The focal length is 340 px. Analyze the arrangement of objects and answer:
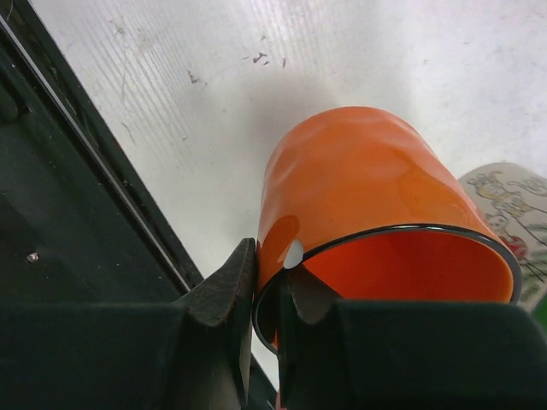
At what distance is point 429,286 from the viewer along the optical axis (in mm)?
147

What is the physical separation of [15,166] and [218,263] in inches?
6.29

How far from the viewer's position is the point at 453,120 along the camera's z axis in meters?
0.25

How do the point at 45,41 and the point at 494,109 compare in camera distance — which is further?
the point at 494,109

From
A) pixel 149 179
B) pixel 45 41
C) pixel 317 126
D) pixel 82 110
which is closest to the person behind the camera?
pixel 317 126

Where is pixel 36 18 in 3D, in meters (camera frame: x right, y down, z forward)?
(-0.132, -0.104, 0.187)

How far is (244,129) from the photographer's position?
0.764 ft

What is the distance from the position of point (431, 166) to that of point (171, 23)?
0.550 feet

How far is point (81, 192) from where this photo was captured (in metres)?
0.24

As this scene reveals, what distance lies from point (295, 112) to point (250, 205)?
0.08 metres

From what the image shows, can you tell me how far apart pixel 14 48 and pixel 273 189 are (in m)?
0.18

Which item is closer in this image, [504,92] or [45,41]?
[45,41]

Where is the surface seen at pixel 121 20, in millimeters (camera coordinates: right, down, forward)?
(-86, -105, 192)

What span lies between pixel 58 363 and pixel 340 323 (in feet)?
0.09

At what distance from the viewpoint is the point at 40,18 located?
0.610 feet

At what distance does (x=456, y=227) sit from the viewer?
0.303ft

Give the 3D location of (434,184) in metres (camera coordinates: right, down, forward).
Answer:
(0.051, -0.006, 0.106)

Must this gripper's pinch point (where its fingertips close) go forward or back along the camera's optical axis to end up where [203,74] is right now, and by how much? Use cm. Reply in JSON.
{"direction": "forward", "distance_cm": 6.3}

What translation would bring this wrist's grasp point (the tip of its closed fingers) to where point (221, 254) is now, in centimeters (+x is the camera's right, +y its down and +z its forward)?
(-3.9, 2.4, 13.3)

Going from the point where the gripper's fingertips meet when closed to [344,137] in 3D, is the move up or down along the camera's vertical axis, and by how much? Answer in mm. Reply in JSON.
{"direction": "up", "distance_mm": 44}

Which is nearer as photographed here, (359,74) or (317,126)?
(317,126)

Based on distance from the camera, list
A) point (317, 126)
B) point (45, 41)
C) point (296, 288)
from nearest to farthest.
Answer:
point (296, 288) < point (317, 126) < point (45, 41)

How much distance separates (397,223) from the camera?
91 mm

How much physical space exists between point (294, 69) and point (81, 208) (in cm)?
18.0

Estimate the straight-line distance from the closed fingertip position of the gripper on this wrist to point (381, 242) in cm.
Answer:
6.2

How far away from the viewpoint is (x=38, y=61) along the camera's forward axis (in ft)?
0.65

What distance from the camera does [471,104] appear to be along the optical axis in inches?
9.72
